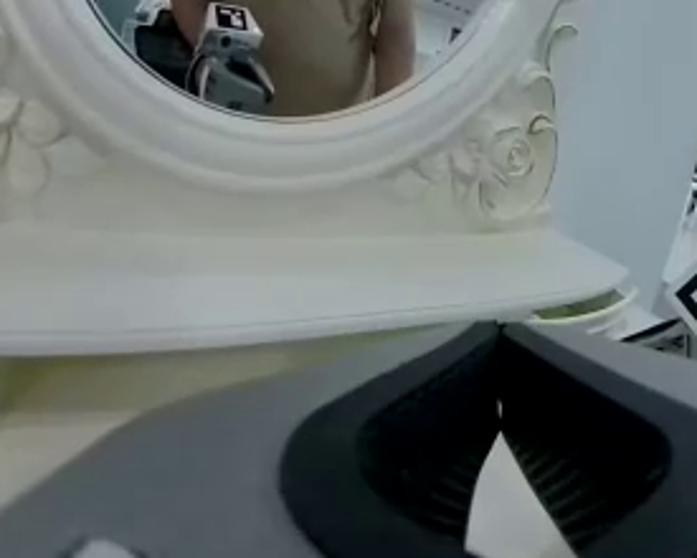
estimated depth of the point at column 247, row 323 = 0.255 m
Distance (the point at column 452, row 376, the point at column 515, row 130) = 0.351 m
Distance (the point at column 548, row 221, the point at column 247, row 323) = 0.395 m
